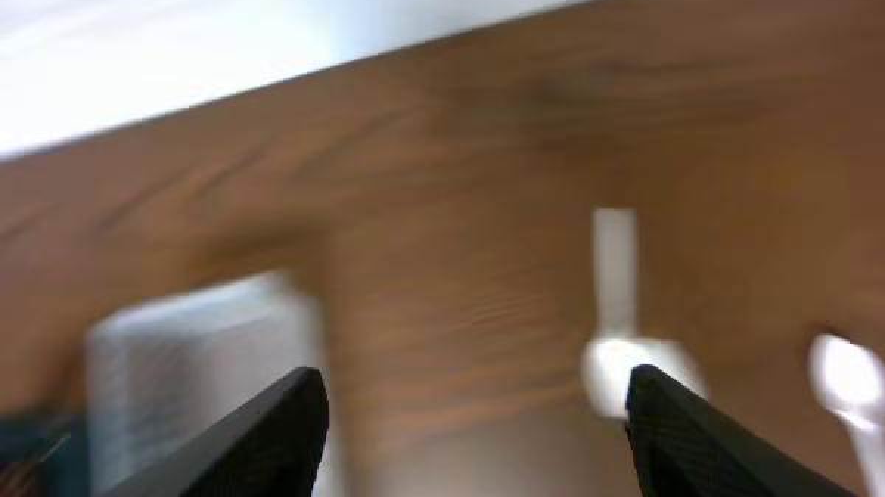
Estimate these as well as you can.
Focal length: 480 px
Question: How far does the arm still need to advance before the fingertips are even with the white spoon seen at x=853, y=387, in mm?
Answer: 211 mm

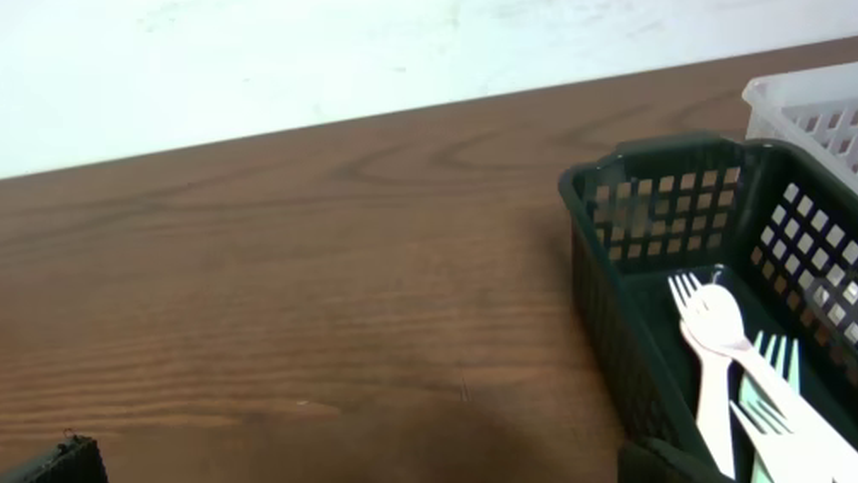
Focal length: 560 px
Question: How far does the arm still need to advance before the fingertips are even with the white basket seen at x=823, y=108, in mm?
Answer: 287 mm

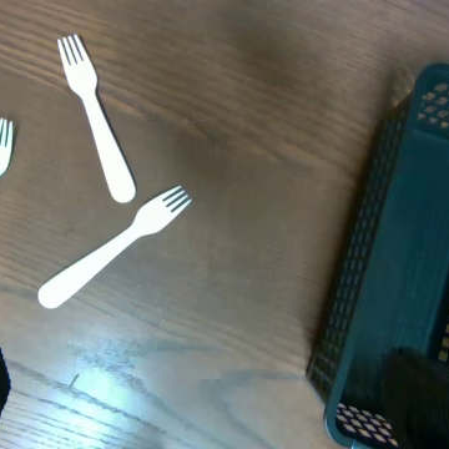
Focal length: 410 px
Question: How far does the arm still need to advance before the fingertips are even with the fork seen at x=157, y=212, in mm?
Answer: 263 mm

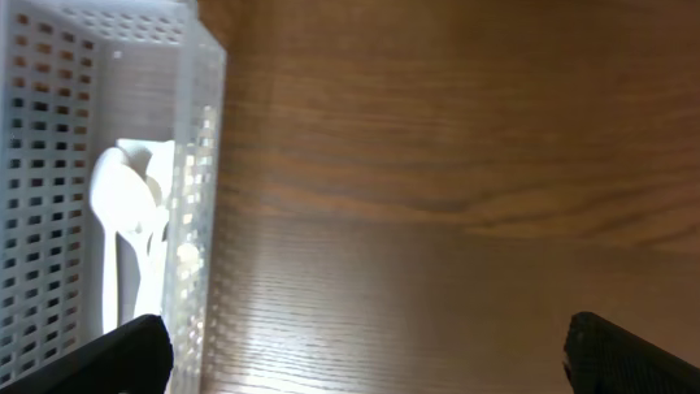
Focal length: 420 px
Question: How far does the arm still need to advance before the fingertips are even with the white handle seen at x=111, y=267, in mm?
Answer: 219 mm

